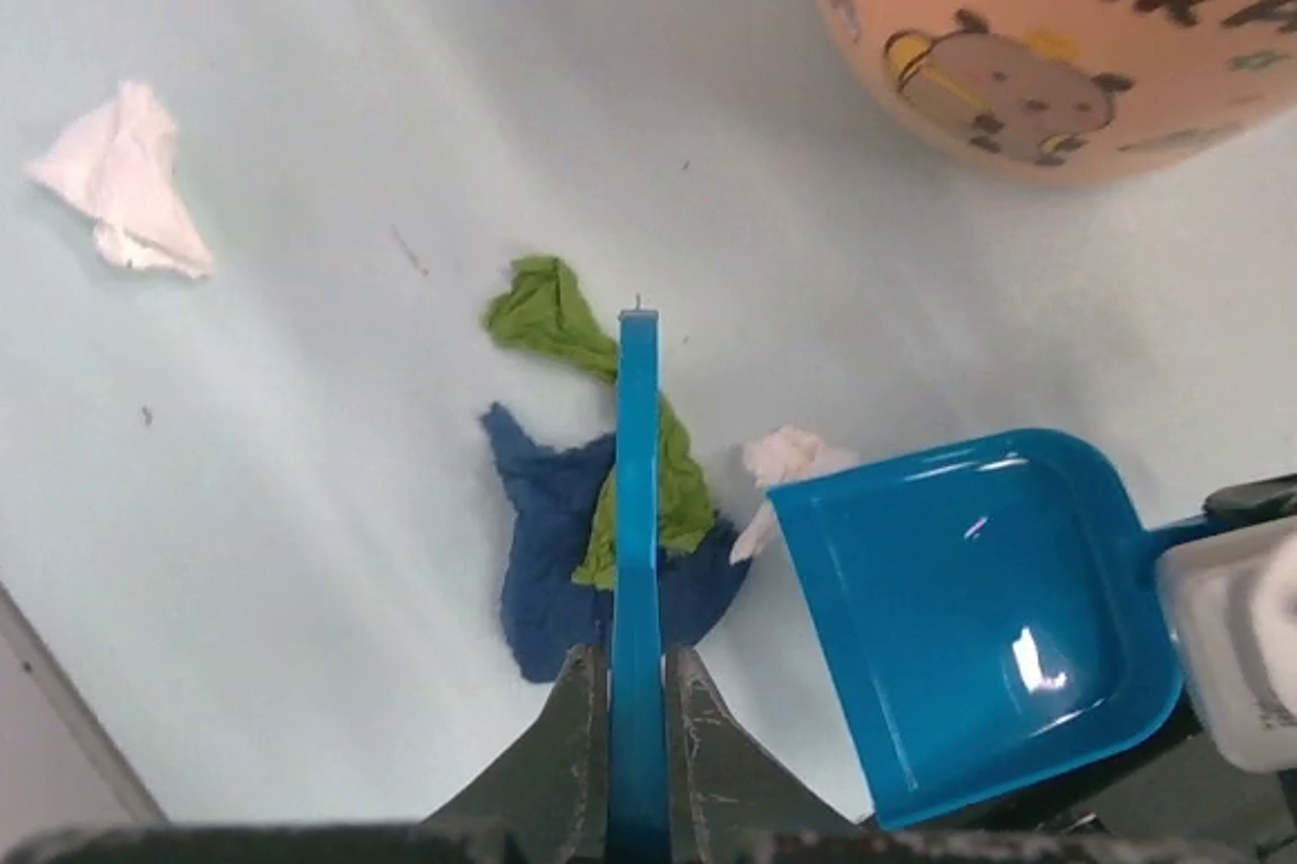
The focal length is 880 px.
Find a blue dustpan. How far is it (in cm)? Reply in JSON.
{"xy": [981, 574], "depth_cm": 31.3}
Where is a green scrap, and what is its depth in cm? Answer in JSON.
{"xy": [543, 318], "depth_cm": 36.4}
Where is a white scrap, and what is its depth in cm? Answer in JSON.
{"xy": [112, 161], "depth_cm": 35.4}
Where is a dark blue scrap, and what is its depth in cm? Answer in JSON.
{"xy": [552, 615], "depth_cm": 37.6}
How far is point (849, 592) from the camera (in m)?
0.31
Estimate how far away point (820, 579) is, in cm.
31.4
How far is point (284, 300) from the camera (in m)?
0.38
